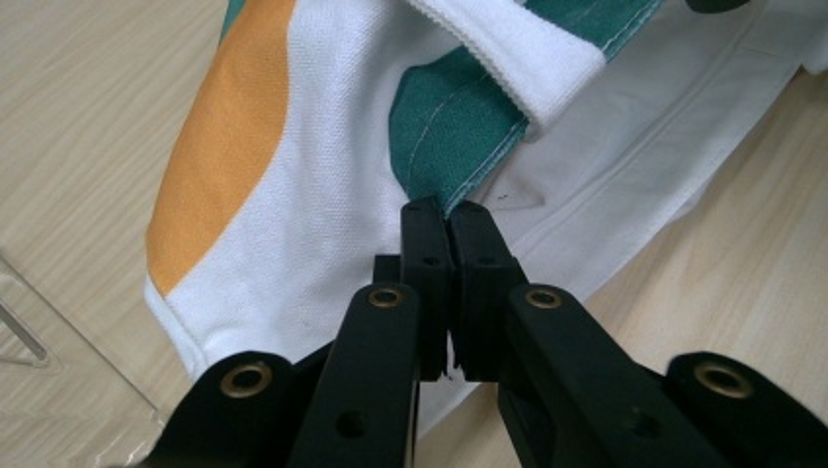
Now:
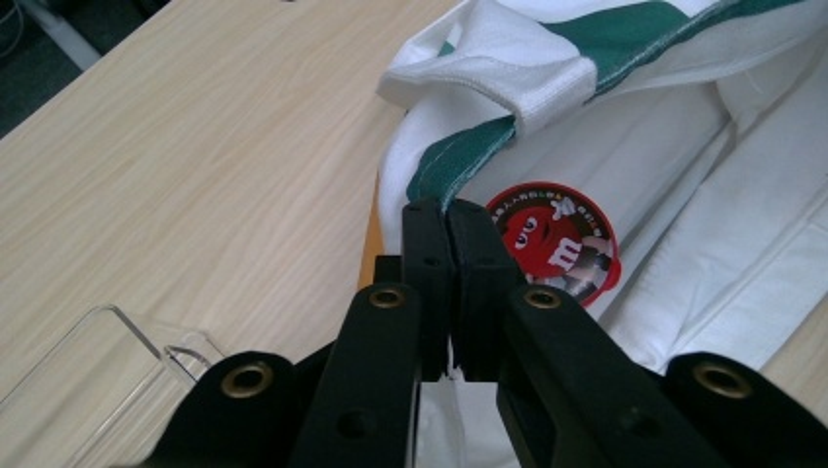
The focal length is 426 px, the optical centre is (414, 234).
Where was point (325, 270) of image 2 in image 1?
[157, 169]
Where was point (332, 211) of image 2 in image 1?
[175, 106]
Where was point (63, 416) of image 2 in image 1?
out of view
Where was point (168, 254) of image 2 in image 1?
out of view
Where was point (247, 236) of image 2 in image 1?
[67, 144]
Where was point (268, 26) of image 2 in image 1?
out of view
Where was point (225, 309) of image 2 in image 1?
[25, 226]
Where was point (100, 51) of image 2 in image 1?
hidden
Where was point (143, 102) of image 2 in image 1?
out of view
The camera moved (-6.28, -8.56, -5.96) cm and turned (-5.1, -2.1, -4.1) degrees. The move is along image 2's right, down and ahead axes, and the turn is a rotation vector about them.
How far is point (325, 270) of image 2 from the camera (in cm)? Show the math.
In image 1: (157, 169)
Lens distortion: small
Corrected for the turn = (157, 169) rotated by (5.1, 2.1, 4.1) degrees = (180, 114)
Disparity in y = 114 - 270 = -156 px
Pixels from centre = 114 - 234 = -120 px
Depth = (focal length * move down - pixels from centre * move ahead) / disparity = (426 * (-8.56) - (-120) * (-5.96)) / (-156) = (-3646.56 - 715.2) / (-156) = -4361.76 / (-156) = 28.0 cm
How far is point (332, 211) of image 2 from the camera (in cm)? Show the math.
In image 1: (175, 106)
Lens distortion: small
Corrected for the turn = (175, 106) rotated by (5.1, 2.1, 4.1) degrees = (199, 50)
Disparity in y = 50 - 211 = -161 px
Pixels from centre = 50 - 234 = -184 px
Depth = (focal length * move down - pixels from centre * move ahead) / disparity = (426 * (-8.56) - (-184) * (-5.96)) / (-161) = (-3646.56 - 1096.64) / (-161) = -4743.2 / (-161) = 29.5 cm
